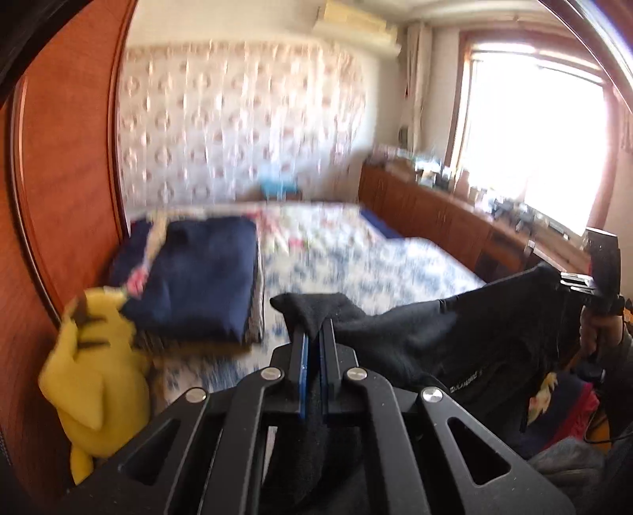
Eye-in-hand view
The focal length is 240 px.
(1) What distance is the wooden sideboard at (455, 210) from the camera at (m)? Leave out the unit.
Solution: 1.39
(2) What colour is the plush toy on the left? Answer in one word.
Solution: Yellow
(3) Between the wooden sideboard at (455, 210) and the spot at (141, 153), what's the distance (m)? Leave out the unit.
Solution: 2.42
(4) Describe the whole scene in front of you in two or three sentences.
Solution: You are in a bedroom, with your gripper at a black garment over a bed with floral bedding, while a hand on the right holds another black device at the garment's other end. Folded dark blue fabric and a plush toy are on the left, by a curved wooden panel. A tufted pale wall panel is at the back, and a long wooden cabinet with items on top runs beneath a bright window on the right.
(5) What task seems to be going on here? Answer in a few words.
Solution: Handling or folding clothes
